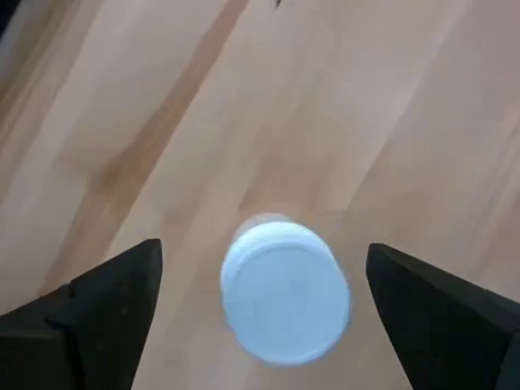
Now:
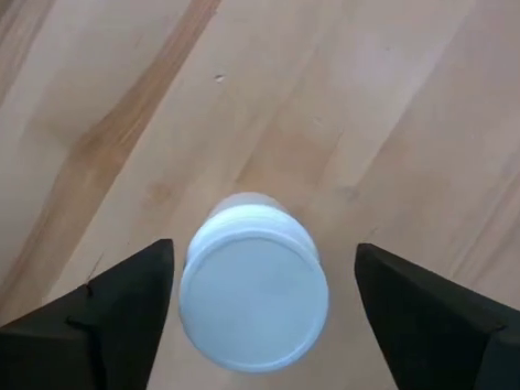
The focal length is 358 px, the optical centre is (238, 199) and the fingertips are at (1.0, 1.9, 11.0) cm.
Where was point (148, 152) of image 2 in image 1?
[160, 181]
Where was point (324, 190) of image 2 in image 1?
[319, 212]
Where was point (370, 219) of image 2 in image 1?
[367, 235]
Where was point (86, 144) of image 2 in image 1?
[107, 174]
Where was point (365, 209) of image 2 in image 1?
[360, 227]
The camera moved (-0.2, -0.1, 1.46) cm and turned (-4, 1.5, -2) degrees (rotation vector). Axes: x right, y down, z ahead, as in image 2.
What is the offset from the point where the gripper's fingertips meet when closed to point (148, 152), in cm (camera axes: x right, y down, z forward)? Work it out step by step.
In image 1: (160, 181)
Lens distortion: small
Without the rotation = (160, 181) rotated by (4, -1.5, 2) degrees = (151, 153)
Parallax in x = 151 − 148 = 3 px, too small to triangulate
Estimated depth ≈ 14.7 cm
Right of the camera = (x − centre x) × depth ÷ focal length = (148 − 238) × 14.7 ÷ 358 = -3.7 cm
Down from the camera = (y − centre y) × depth ÷ focal length = (152 − 199) × 14.7 ÷ 358 = -1.9 cm
From the fingertips = (right, down, depth) − fingertips = (-3.7, -1.9, 14.7) − (1.0, 1.9, 11.0) = (-4.7, -3.8, 3.7) cm
Is that point where the fingertips would close? no
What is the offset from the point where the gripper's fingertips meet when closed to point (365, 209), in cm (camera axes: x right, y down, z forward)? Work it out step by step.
In image 1: (360, 227)
Lens distortion: small
Without the rotation = (360, 227) rotated by (4, -1.5, 2) degrees = (349, 206)
Parallax in x = 349 − 365 = -16 px
Pixels from centre = 349 − 238 = 111 px
Depth = (focal length × move right − pixels from centre × move ahead) ÷ parallax = (358 × (-0.2) − 111 × 1.46) ÷ (-16) = (-71.6 − 162.06) ÷ (-16) = -233.66 ÷ (-16) = 14.6 cm
Right of the camera = (x − centre x) × depth ÷ focal length = (365 − 238) × 14.6 ÷ 358 = 5.2 cm
Down from the camera = (y − centre y) × depth ÷ focal length = (209 − 199) × 14.6 ÷ 358 = 0.4 cm
From the fingertips = (right, down, depth) − fingertips = (5.2, 0.4, 14.6) − (1.0, 1.9, 11.0) = (4.2, -1.5, 3.6) cm
Is that point where the fingertips would close? no
